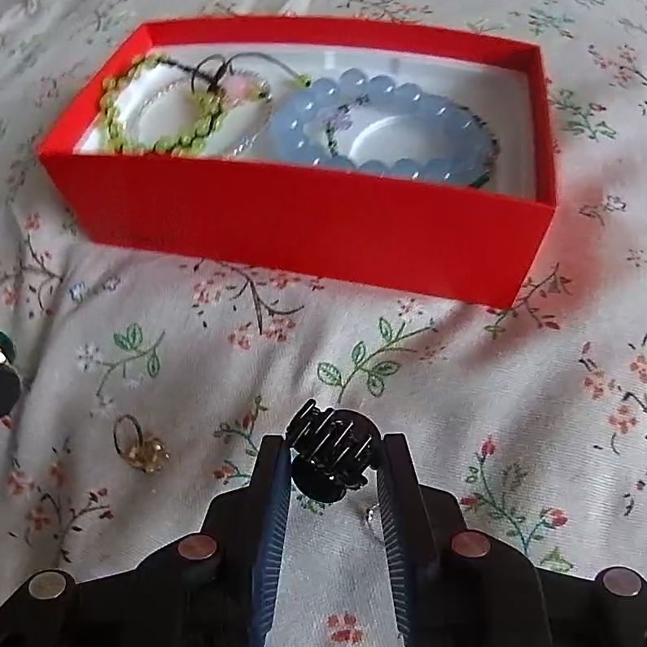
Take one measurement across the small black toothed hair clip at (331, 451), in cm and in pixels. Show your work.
Real span ≈ 2.5 cm
Endpoints: (318, 502), (343, 409)
Span in the image = √((343 − 318)² + (502 − 409)²) = 96 px
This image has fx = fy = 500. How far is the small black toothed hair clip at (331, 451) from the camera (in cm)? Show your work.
Distance = focal length × real span / span in the image = 500 × 2.5 / 96 = 13.0 cm
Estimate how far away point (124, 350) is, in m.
0.178
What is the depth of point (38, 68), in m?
0.283
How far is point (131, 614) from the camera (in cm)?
6.1
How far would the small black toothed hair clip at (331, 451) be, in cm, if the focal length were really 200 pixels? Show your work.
Distance = focal length × real span / span in the image = 200 × 2.5 / 96 = 5.2 cm
